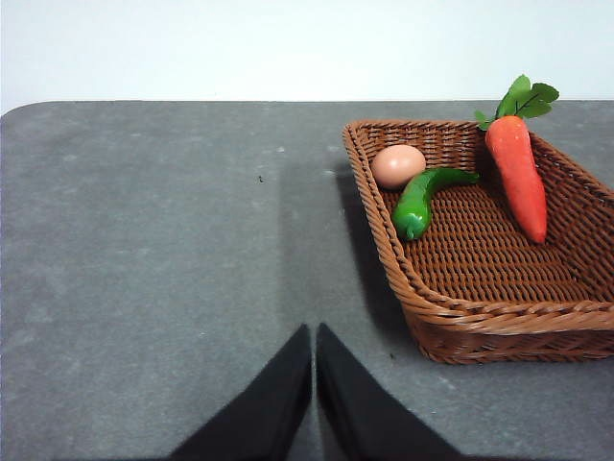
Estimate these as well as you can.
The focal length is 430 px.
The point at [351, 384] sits 9 centimeters from the camera.
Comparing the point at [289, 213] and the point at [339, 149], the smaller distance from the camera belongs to the point at [289, 213].
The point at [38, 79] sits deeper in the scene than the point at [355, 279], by 33 centimeters.
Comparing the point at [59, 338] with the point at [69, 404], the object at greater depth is the point at [59, 338].
